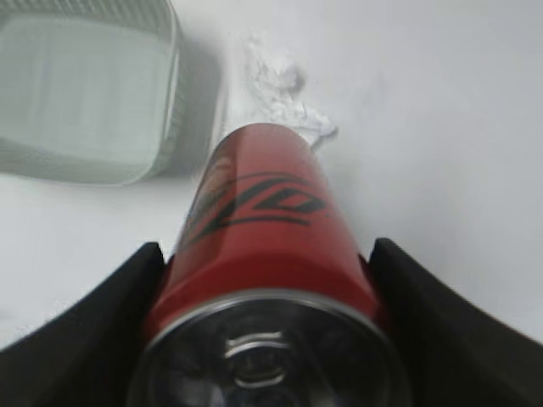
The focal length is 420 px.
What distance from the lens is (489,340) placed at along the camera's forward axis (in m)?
0.072

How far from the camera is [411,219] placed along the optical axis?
0.367 m

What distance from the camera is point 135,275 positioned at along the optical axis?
0.318 ft

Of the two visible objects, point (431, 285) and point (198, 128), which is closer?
point (431, 285)

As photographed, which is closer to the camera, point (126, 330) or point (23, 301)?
point (126, 330)

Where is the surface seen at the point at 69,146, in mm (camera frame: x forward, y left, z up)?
(384, 187, 38)

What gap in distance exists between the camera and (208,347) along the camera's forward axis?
0.254 ft

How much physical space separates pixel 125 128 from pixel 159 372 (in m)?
0.332

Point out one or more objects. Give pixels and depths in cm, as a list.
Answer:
- cola [264,230]: 9.2 cm

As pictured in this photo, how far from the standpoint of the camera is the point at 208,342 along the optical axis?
77 millimetres

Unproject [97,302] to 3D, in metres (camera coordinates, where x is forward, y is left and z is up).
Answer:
(0.086, 0.036, -0.023)

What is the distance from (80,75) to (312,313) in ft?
1.229

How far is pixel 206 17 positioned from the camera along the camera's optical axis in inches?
14.53

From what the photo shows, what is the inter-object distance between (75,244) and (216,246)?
0.348 meters

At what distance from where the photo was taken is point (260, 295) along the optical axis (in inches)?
2.93

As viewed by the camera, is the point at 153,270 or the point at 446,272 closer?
the point at 153,270

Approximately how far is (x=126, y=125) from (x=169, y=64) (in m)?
0.067

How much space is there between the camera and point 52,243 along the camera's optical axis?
1.278 ft
